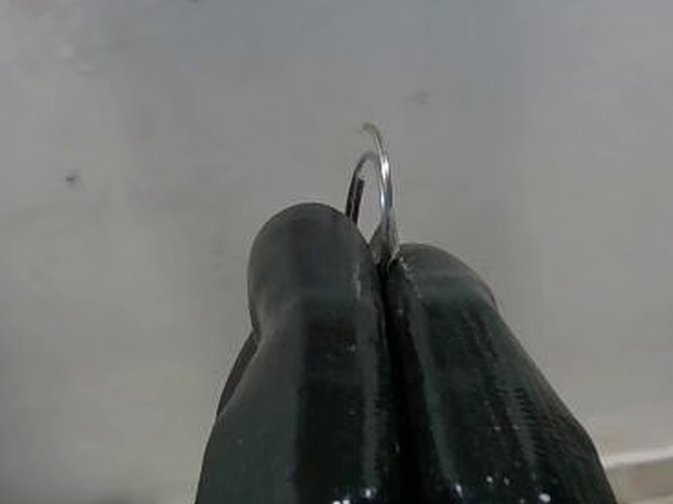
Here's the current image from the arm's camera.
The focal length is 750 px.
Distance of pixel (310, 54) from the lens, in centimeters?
80.8 centimeters

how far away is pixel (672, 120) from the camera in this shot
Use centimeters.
87.2 centimeters

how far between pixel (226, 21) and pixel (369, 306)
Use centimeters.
76.5 centimeters

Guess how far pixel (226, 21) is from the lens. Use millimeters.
787 millimeters

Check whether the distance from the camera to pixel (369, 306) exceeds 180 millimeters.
Nope

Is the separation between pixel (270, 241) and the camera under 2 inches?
Nope

